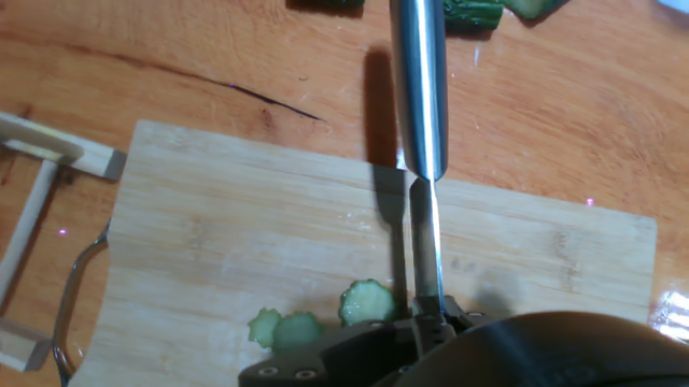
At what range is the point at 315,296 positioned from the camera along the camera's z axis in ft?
0.969

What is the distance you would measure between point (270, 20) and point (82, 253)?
0.198m

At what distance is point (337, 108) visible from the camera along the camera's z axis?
330 mm

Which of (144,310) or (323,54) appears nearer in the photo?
(144,310)

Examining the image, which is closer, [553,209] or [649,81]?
[553,209]

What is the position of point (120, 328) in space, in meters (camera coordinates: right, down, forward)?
(-0.138, 0.079, 0.292)

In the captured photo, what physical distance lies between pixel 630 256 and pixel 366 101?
0.193m

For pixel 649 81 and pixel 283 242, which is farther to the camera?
pixel 649 81

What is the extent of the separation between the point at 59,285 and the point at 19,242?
0.117 feet

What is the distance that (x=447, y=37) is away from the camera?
338 millimetres

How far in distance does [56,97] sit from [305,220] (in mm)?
191

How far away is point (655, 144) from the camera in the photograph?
12.99 inches

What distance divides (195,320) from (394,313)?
11.9 cm

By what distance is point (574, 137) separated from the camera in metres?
0.330

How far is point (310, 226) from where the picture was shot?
0.301 metres

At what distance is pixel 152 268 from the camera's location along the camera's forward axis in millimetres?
297

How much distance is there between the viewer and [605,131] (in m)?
0.331

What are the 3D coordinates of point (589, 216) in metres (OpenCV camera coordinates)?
(0.148, 0.013, 0.304)

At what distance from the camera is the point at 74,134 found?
1.071 ft

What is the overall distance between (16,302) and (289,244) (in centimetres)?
17.9

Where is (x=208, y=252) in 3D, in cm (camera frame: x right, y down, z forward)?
(-8.8, 3.4, 29.8)
